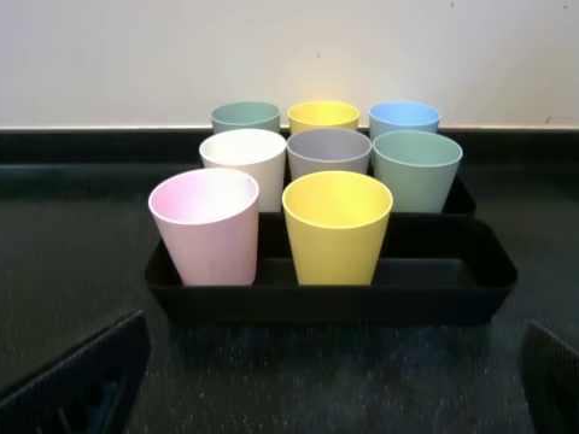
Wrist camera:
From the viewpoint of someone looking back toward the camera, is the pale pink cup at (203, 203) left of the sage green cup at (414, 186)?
No.
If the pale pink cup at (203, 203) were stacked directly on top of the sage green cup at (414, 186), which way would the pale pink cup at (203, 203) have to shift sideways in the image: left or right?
Right.
